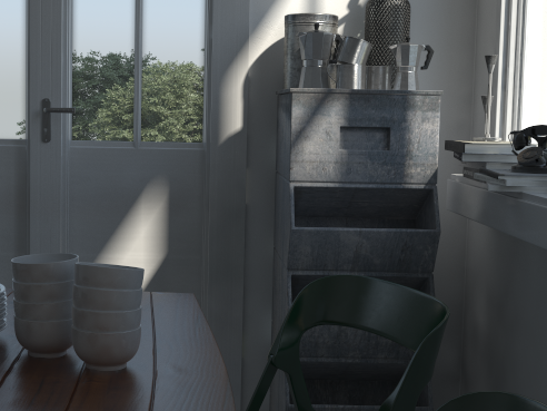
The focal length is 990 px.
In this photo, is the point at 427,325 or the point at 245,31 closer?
the point at 427,325

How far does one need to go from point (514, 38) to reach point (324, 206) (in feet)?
3.02

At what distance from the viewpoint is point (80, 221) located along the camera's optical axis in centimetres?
398

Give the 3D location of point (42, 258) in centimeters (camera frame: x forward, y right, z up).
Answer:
(212, -50, -12)

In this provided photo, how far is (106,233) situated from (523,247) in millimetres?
1638

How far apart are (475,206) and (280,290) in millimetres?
753

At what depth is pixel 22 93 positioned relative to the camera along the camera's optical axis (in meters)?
3.94

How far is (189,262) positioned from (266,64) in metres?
0.86

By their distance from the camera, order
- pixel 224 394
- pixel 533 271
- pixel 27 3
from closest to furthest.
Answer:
1. pixel 224 394
2. pixel 533 271
3. pixel 27 3

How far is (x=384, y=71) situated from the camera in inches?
143

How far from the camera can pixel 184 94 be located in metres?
3.98

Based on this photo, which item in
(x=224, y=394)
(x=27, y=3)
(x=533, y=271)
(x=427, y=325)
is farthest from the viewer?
(x=27, y=3)

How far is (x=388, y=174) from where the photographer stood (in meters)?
3.36

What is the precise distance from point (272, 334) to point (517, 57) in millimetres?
1391

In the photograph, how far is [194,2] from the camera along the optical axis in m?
3.95

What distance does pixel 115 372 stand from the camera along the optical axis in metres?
1.95

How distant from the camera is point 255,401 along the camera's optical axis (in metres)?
2.80

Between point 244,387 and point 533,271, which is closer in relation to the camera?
point 533,271

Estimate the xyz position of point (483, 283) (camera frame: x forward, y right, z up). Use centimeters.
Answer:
(383, 80, -30)

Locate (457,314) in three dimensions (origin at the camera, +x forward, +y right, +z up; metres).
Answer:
(4.09, 0.75, -0.44)

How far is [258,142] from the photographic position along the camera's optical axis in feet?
13.0

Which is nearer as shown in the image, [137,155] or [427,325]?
[427,325]

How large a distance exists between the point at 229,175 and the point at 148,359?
6.37ft
